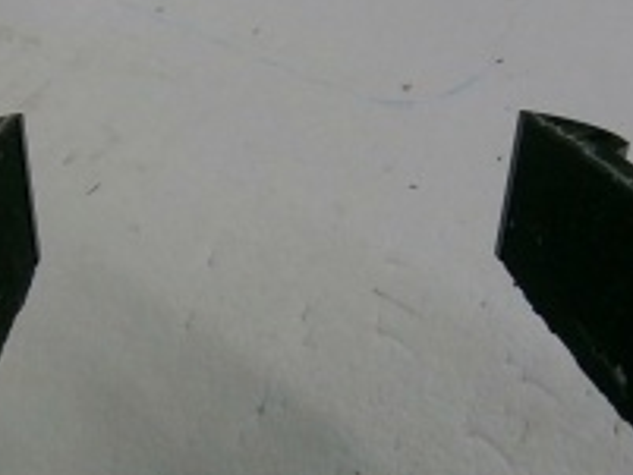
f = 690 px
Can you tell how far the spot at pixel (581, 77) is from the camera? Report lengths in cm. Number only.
23.3

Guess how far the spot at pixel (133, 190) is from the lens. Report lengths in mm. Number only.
190

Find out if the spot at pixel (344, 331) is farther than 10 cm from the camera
Yes.

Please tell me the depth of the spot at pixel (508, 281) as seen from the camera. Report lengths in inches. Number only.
7.2

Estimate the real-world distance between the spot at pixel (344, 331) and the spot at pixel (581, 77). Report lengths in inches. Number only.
4.9

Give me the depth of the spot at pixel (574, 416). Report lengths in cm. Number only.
16.3

